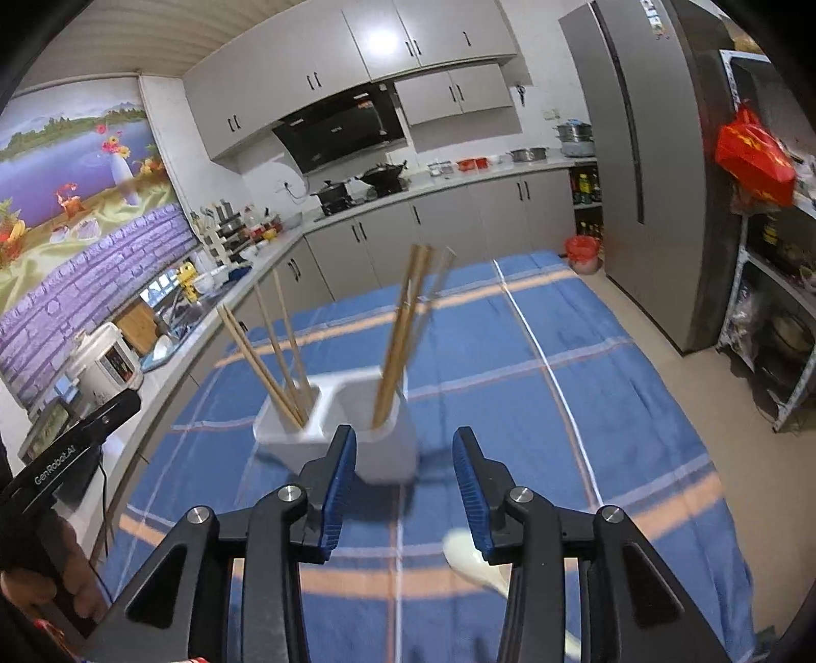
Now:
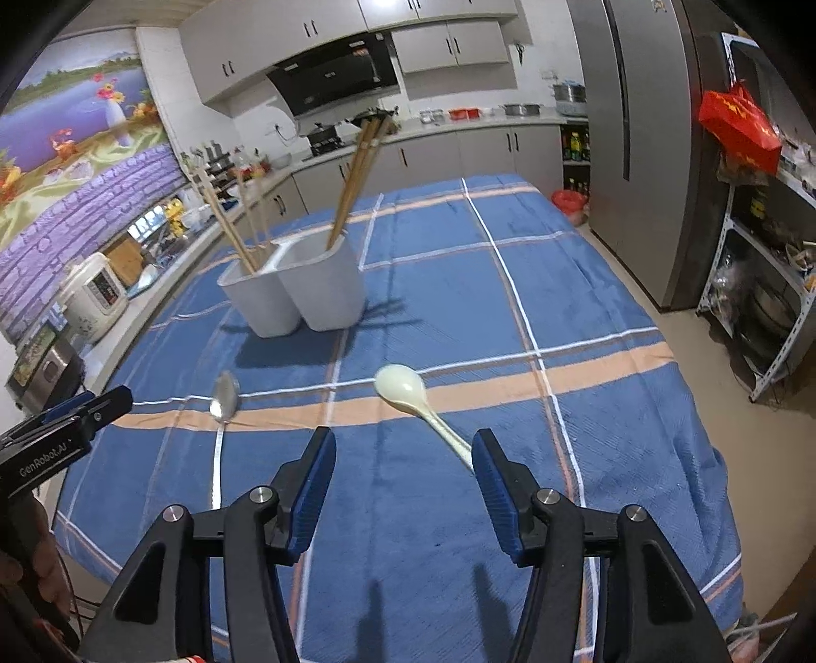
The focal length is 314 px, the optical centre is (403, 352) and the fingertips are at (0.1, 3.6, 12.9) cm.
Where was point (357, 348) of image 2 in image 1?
[418, 508]
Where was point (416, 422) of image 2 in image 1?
[490, 596]
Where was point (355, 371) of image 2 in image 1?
[419, 536]
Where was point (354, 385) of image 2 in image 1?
[422, 556]
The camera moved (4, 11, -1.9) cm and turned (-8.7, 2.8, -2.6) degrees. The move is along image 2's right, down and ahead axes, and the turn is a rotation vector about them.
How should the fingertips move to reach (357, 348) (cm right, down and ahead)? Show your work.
Match in image 1: (418, 508)
Lens distortion: too large to triangulate
Depth by eye ~ 31.0 cm
Right of the camera = (x - centre x) * depth / focal length = (357 - 403) * 31.0 / 314 = -4.5 cm
Down from the camera = (y - centre y) * depth / focal length = (348 - 352) * 31.0 / 314 = -0.4 cm
Offset = (right, down, depth) - fingertips = (-4.5, -0.4, 31.0) - (0.1, 3.6, 12.9) = (-4.6, -4.0, 18.1) cm
Between the fingers? no
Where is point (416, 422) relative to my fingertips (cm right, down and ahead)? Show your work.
Match in image 1: (490, 596)
Lens distortion: too large to triangulate
Depth by eye ~ 23.7 cm
Right of the camera = (x - centre x) * depth / focal length = (416 - 403) * 23.7 / 314 = 1.0 cm
Down from the camera = (y - centre y) * depth / focal length = (422 - 352) * 23.7 / 314 = 5.3 cm
Offset = (right, down, depth) - fingertips = (1.0, 5.3, 23.7) - (0.1, 3.6, 12.9) = (0.9, 1.7, 10.8) cm
Between the fingers? no
